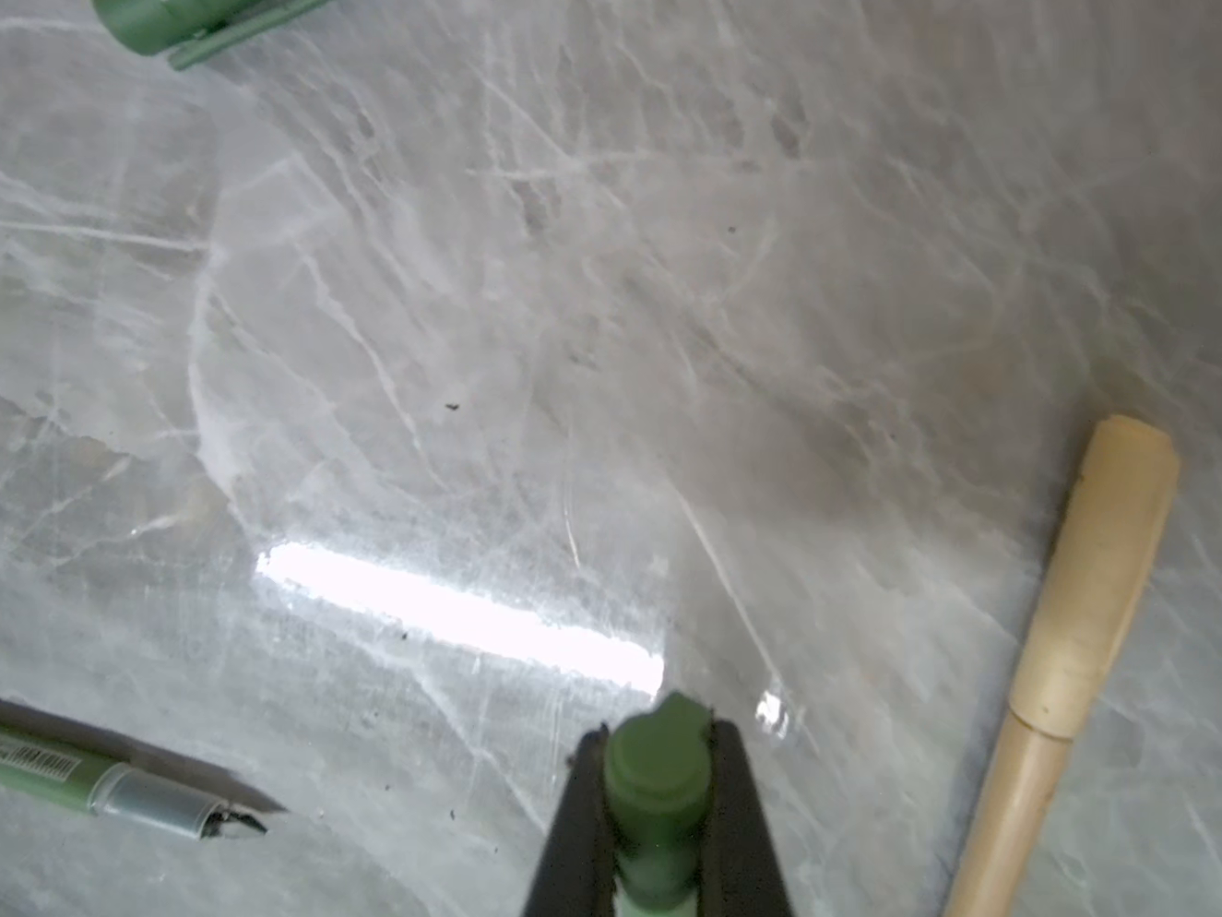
**In terms of width, is the green cap seen at column 659, row 747 smaller than 3 cm?**
Yes

**When the green cap seen at column 659, row 747 is moved to the tan pen seen at column 1121, row 497, does it go right or left in the photo?**
Right

**Relative to where the green cap seen at column 659, row 747 is, is the light green pen seen at column 63, row 774 farther from the lens or closer to it?**
Farther

**Imagine someone sliding the green cap seen at column 659, row 747 over to the light green pen seen at column 63, row 774. Right or left, in the image?**
Left

**Which direction on screen, down or up, brings the tan pen seen at column 1121, row 497 to the light green pen seen at column 63, row 774?**
Down

**relative to the green cap seen at column 659, row 747, is the tan pen seen at column 1121, row 497 down or up in the photo**
Up

